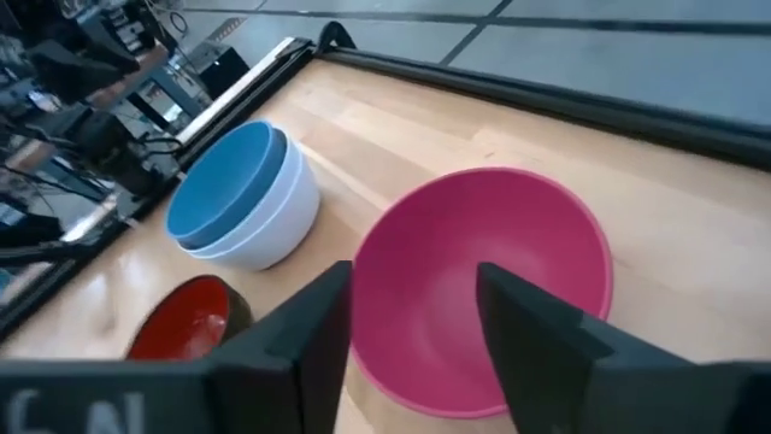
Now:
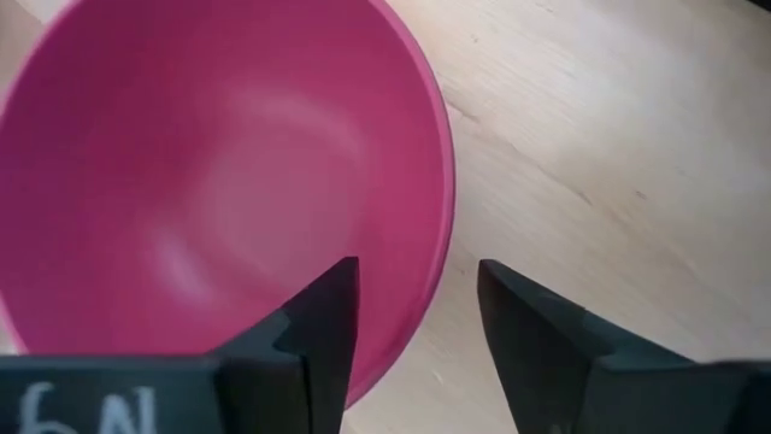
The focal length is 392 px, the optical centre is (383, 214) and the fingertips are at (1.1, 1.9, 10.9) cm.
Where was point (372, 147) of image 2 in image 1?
[550, 265]
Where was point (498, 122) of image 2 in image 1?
[648, 270]
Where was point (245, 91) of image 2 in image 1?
[475, 240]
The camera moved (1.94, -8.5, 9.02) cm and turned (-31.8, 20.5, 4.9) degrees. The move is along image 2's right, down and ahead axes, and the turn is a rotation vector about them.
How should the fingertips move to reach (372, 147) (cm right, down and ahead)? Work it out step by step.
In image 1: (550, 265)
Lens distortion: small
Without the rotation = (550, 265) rotated by (31.8, -20.5, -4.9) degrees = (399, 30)
Shift in y = 30 − 147 = -117 px
Pixels from centre = 30 − 214 = -184 px
Depth = (focal length × move down − pixels from centre × move ahead) / shift = (392 × (-8.5) − (-184) × 9.02) / (-117) = (-3332 − (-1659.68)) / (-117) = -1672.32 / (-117) = 14.3 cm
Right of the camera = (x − centre x) × depth / focal length = (372 − 383) × 14.3 / 392 = -0.4 cm
Down from the camera = (y − centre y) × depth / focal length = (147 − 214) × 14.3 / 392 = -2.4 cm
From the fingertips = (right, down, depth) − fingertips = (-0.4, -2.4, 14.3) − (1.1, 1.9, 10.9) = (-1.5, -4.3, 3.4) cm
If I closed now, would that point be between the fingertips? no
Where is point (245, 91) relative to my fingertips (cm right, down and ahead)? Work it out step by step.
In image 1: (475, 240)
Lens distortion: small
Without the rotation = (475, 240) rotated by (31.8, -20.5, -4.9) degrees = (323, 2)
Shift in y = 2 − 91 = -89 px
Pixels from centre = 2 − 214 = -212 px
Depth = (focal length × move down − pixels from centre × move ahead) / shift = (392 × (-8.5) − (-212) × 9.02) / (-89) = (-3332 − (-1912.24)) / (-89) = -1419.76 / (-89) = 16.0 cm
Right of the camera = (x − centre x) × depth / focal length = (245 − 383) × 16.0 / 392 = -5.6 cm
Down from the camera = (y − centre y) × depth / focal length = (91 − 214) × 16.0 / 392 = -5.0 cm
From the fingertips = (right, down, depth) − fingertips = (-5.6, -5.0, 16.0) − (1.1, 1.9, 10.9) = (-6.7, -6.9, 5.1) cm
If I closed now, would that point be between the fingertips? no
